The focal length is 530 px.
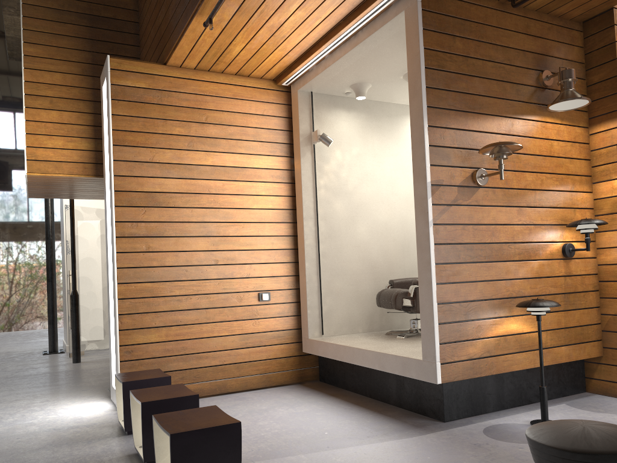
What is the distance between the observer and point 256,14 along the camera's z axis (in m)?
4.01

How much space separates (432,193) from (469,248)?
48 centimetres

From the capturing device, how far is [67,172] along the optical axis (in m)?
5.55

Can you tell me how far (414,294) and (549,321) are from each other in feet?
3.87

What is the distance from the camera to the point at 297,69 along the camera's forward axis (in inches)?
195

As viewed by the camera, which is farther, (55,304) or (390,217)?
(55,304)

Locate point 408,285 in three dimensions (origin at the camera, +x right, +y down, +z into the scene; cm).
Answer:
(101, 28, 539)

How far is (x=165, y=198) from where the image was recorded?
4825mm

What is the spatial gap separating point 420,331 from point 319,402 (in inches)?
48.0

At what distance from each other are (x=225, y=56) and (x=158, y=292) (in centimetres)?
218

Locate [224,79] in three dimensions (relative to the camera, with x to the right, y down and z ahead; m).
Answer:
(-0.81, -1.72, 5.14)

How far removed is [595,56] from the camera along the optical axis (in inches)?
170

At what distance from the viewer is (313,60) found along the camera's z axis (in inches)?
187

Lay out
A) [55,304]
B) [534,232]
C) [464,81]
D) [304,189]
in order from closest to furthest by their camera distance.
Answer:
[464,81] < [534,232] < [304,189] < [55,304]

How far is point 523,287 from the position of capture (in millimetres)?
3961

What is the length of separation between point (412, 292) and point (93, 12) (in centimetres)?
449

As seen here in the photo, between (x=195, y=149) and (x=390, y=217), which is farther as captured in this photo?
(x=390, y=217)

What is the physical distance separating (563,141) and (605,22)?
39.9 inches

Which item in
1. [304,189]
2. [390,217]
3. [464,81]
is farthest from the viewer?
[390,217]

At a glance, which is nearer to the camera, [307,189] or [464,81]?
[464,81]

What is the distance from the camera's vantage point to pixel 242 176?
5174mm

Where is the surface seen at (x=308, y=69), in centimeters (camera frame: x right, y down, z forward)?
(0, -175, 495)

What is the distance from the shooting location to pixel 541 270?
4.06m
